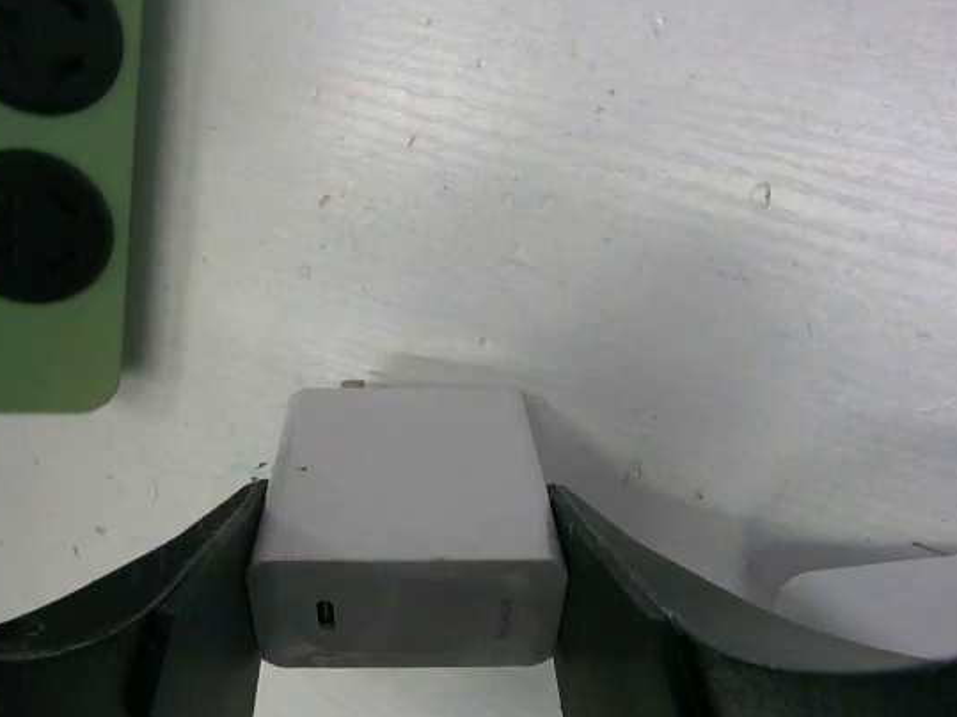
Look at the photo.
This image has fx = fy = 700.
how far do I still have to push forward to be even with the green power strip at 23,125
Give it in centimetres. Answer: Approximately 8.0 centimetres
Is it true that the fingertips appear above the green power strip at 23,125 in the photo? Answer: Nope
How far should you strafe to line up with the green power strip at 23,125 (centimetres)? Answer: Left by 9.4 centimetres
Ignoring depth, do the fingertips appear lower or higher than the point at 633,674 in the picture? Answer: Higher
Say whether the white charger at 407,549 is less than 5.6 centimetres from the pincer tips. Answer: Yep
